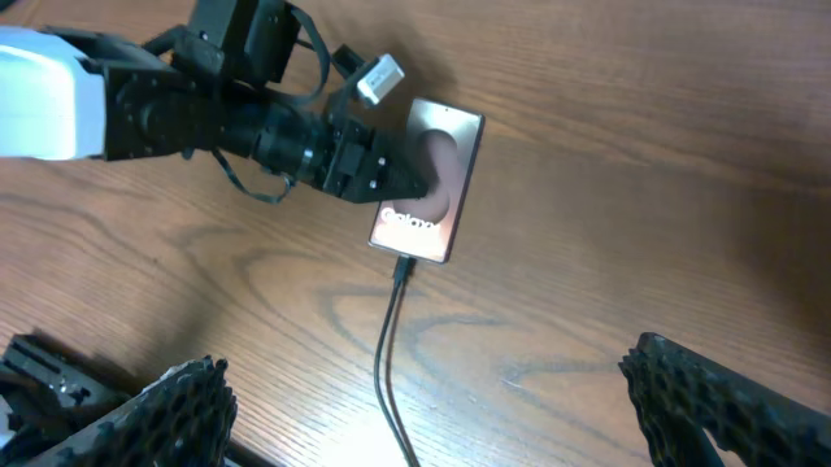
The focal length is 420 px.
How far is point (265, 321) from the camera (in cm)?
43.8
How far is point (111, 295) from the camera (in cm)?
49.5
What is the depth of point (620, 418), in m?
0.340
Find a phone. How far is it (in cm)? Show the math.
Location: (417, 222)
Opposite edges: (407, 254), (447, 106)
Span in the image = √((447 − 407)² + (254 − 106)²) = 153 px
Actual span ≈ 16.4 cm
Distance = focal length × actual span / span in the image = 420 × 16.4 / 153 = 45.0 cm
